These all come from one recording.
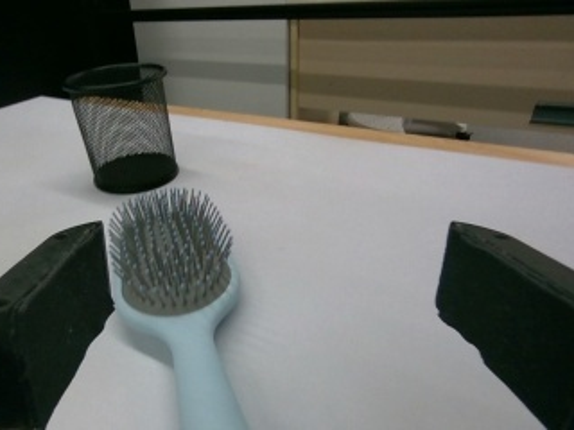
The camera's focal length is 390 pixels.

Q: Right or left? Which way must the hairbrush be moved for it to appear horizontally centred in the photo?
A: right
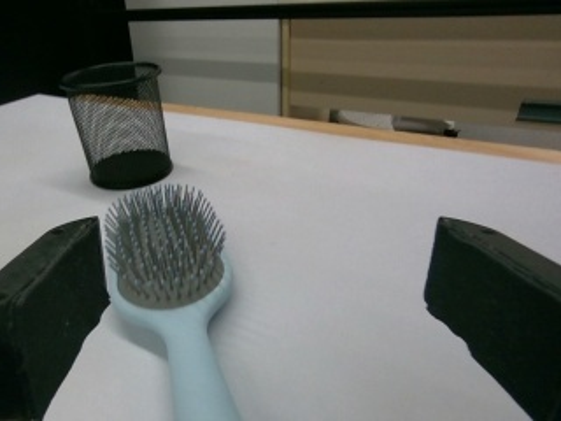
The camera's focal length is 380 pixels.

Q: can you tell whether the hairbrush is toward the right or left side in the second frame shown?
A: left
